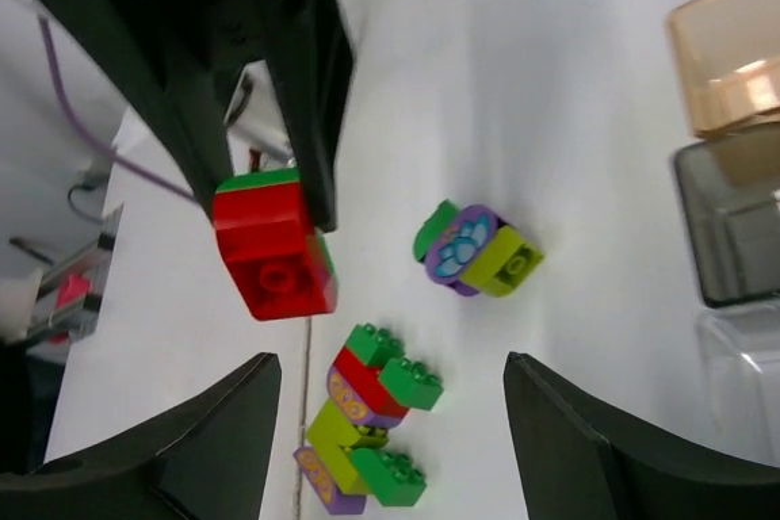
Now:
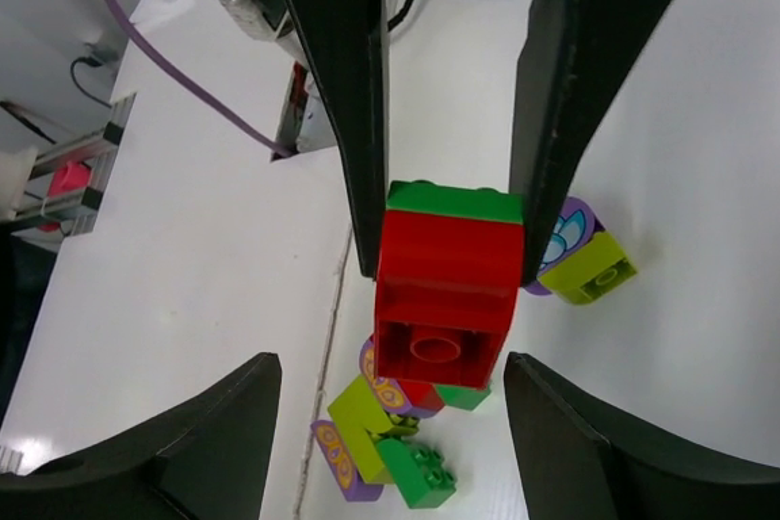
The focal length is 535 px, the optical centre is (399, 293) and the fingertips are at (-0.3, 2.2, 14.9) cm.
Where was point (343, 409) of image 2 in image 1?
[318, 432]
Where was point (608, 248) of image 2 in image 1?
[510, 239]
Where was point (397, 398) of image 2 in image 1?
[361, 410]
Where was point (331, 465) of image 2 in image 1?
[313, 485]
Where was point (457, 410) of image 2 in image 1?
[416, 412]
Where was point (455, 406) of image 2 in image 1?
[412, 407]
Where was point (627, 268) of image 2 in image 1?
[532, 254]
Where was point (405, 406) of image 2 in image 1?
[368, 415]
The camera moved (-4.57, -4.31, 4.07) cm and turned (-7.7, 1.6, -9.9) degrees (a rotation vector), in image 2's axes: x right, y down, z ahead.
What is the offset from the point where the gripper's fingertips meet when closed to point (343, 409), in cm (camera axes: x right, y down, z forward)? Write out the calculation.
Same point in image 1: (318, 432)
Lens distortion: small
Without the rotation = (318, 432) rotated by (7.7, -1.6, 9.9) degrees = (289, 341)
Shift in y = 341 - 409 = -68 px
Pixels from centre = 341 - 293 = 48 px
Depth = (focal length * move down - pixels from centre * move ahead) / shift = (535 * (-4.31) - 48 * 4.07) / (-68) = (-2305.85 - 195.36) / (-68) = -2501.21 / (-68) = 36.8 cm
Right of the camera = (x - centre x) * depth / focal length = (343 - 399) * 36.8 / 535 = -3.9 cm
Down from the camera = (y - centre y) * depth / focal length = (409 - 293) * 36.8 / 535 = 8.0 cm
From the fingertips = (right, down, depth) - fingertips = (-3.9, 8.0, 36.8) - (-0.3, 2.2, 14.9) = (-3.6, 5.8, 21.9) cm
Would the fingertips close on that exact spot? no
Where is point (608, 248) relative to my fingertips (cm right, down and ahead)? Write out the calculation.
Same point in image 1: (510, 239)
Lens distortion: small
Without the rotation = (510, 239) rotated by (7.7, -1.6, 9.9) degrees = (511, 185)
Shift in x = 511 - 608 = -97 px
Pixels from centre = 511 - 399 = 112 px
Depth = (focal length * move right - pixels from centre * move ahead) / shift = (535 * (-4.57) - 112 * 4.07) / (-97) = (-2444.95 - 455.84) / (-97) = -2900.79 / (-97) = 29.9 cm
Right of the camera = (x - centre x) * depth / focal length = (608 - 399) * 29.9 / 535 = 11.7 cm
Down from the camera = (y - centre y) * depth / focal length = (248 - 293) * 29.9 / 535 = -2.5 cm
From the fingertips = (right, down, depth) - fingertips = (11.7, -2.5, 29.9) - (-0.3, 2.2, 14.9) = (12.0, -4.7, 15.0) cm
Would the fingertips close on that exact spot? no
